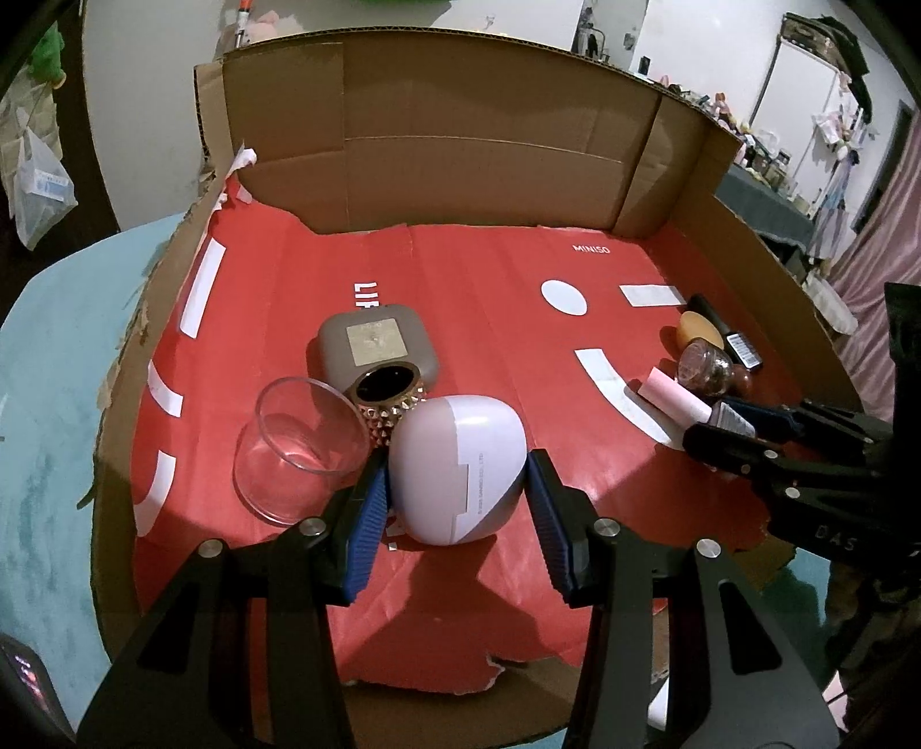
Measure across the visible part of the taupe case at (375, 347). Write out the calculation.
Physical size ≈ 4.9 cm
Opposite edges: (319, 348), (432, 347)
Apparent size = sqrt((432 - 319)^2 + (348 - 347)^2) = 113 px
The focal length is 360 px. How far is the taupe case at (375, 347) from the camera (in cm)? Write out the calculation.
Depth = focal length * physical size / apparent size = 360 * 4.9 / 113 = 15.6 cm
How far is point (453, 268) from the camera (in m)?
0.211
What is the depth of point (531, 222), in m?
0.252
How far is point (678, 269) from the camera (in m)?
0.257
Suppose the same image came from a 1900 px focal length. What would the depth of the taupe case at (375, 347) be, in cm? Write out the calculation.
Depth = focal length * physical size / apparent size = 1900 * 4.9 / 113 = 82.4 cm
